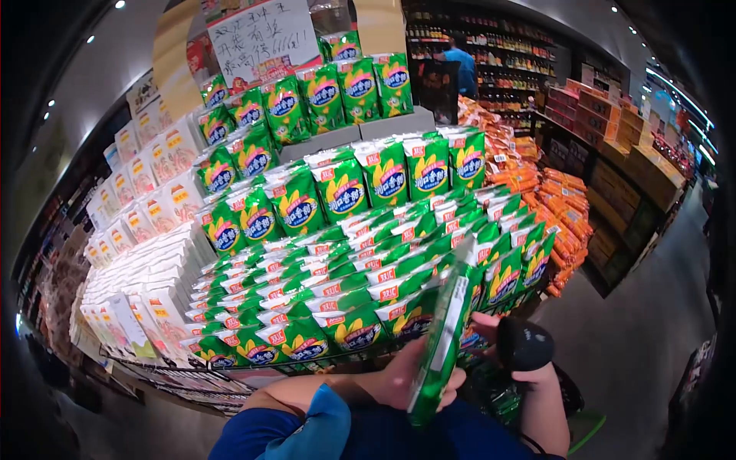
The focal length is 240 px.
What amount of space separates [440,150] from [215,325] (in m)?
0.592

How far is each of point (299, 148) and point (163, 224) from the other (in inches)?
18.88

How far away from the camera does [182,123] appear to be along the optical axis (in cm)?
42.5

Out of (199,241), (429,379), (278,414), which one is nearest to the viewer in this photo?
(429,379)

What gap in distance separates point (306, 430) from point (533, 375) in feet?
0.894

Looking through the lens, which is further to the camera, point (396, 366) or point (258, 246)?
point (258, 246)

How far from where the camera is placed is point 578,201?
451mm

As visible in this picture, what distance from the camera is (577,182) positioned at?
0.500 metres

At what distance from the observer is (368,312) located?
14.22 inches

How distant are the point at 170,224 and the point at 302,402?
60.3 cm

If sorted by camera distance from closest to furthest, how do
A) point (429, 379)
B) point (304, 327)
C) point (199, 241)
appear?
point (429, 379), point (304, 327), point (199, 241)

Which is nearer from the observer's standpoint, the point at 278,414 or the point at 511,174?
the point at 278,414

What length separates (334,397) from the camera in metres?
0.234

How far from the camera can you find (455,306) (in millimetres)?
199

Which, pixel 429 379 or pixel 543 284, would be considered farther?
pixel 543 284

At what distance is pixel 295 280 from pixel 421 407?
308 millimetres

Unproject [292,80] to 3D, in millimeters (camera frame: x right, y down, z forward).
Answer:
(-205, -436, 511)

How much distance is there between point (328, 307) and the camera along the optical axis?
0.373 m

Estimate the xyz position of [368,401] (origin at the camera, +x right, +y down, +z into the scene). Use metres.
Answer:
(0.001, 0.227, 0.276)

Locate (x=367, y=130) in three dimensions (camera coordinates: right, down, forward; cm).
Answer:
(-0.2, -30.7, 61.1)

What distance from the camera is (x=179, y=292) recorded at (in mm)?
381

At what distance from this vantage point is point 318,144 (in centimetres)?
62.7

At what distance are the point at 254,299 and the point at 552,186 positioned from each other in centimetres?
77.6
